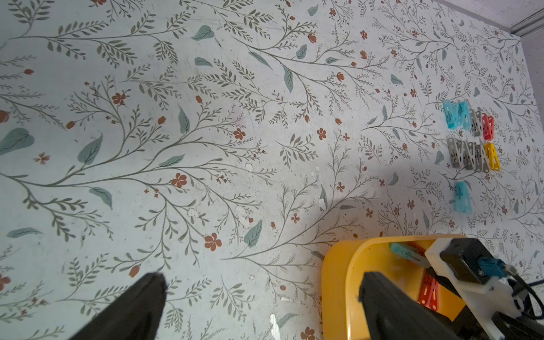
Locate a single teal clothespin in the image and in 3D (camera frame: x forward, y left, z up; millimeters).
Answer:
(461,196), at (450, -382, -50)

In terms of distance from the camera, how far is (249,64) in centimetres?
31.0

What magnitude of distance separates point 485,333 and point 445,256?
7.7cm

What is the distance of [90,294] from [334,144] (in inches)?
13.36

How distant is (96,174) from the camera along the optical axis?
227mm

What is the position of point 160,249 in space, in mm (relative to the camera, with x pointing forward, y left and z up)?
(242, 121, -81)

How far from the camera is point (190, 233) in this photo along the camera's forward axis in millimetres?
255

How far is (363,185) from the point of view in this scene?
358 mm

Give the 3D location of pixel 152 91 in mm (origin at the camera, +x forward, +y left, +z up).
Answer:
(257, 143, 88)

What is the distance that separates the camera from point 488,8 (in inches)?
24.02

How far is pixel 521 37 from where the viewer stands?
2.153 feet

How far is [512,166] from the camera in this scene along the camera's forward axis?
539 mm

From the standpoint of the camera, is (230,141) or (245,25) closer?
(230,141)

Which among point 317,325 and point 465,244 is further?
point 317,325

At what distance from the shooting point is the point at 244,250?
276mm

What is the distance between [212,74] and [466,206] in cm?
53.3

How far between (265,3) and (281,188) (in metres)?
0.270

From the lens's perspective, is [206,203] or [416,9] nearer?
[206,203]
